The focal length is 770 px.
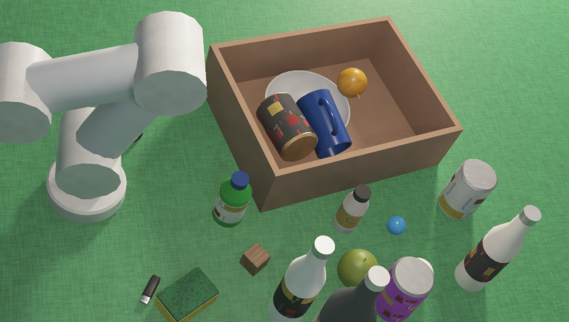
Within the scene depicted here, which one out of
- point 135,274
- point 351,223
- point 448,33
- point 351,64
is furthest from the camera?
point 448,33

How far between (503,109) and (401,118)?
0.257 metres

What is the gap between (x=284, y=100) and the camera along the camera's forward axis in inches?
54.49

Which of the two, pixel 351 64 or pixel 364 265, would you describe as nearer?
pixel 364 265

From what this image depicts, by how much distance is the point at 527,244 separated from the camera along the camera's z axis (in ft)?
4.907

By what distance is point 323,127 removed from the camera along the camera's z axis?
138.8 centimetres

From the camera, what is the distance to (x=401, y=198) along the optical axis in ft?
4.867

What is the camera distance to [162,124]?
1443 mm

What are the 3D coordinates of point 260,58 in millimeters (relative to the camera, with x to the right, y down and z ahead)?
(-48, -200, 1504)

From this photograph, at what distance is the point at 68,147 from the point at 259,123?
42.4 centimetres

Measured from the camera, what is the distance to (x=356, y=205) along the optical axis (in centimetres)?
133.5

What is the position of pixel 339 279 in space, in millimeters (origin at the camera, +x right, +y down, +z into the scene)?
(95, 206, 1348)

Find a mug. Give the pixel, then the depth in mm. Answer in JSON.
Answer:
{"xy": [325, 123], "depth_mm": 1389}

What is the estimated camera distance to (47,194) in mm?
1276

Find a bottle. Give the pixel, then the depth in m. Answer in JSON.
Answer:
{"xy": [301, 283], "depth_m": 1.154}

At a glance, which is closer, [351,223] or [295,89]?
[351,223]

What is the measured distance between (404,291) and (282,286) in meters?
0.199

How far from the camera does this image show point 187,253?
130.4cm

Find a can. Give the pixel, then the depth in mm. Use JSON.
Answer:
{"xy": [404, 289], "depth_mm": 1239}

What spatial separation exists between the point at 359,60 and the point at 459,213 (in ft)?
1.347
